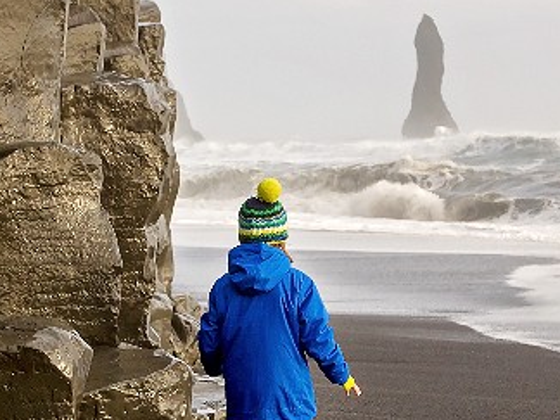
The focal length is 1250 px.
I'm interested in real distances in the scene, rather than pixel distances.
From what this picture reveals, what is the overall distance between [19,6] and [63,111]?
1.74 ft

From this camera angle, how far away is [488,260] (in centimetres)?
1633

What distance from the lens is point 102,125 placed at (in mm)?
5584

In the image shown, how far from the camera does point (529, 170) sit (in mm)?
33531

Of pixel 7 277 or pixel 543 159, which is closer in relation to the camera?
pixel 7 277

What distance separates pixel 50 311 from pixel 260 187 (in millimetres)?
969

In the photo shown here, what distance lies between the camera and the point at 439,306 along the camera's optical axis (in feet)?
39.5

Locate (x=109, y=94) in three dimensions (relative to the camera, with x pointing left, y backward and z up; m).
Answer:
(0.76, -5.57, 0.52)

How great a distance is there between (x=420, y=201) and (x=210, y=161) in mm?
23424

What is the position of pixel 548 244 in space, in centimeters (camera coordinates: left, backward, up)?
(-404, -1886, -52)

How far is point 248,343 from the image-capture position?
4629 millimetres

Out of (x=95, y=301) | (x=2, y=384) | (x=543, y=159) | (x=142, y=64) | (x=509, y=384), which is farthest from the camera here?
(x=543, y=159)

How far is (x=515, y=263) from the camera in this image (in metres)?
15.9

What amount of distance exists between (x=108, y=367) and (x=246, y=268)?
2.06 feet

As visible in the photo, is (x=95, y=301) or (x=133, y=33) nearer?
(x=95, y=301)

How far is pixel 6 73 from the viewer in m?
5.14

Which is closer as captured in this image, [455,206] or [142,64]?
[142,64]

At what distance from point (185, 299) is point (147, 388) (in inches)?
187

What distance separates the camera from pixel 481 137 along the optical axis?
165ft

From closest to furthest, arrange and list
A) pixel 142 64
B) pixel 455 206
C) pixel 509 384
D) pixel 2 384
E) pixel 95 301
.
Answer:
pixel 2 384 → pixel 95 301 → pixel 142 64 → pixel 509 384 → pixel 455 206

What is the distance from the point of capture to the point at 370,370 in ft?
27.9

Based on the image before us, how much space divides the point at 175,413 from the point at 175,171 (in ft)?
7.38

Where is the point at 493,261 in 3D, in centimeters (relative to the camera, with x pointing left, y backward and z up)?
(-274, -1611, -67)
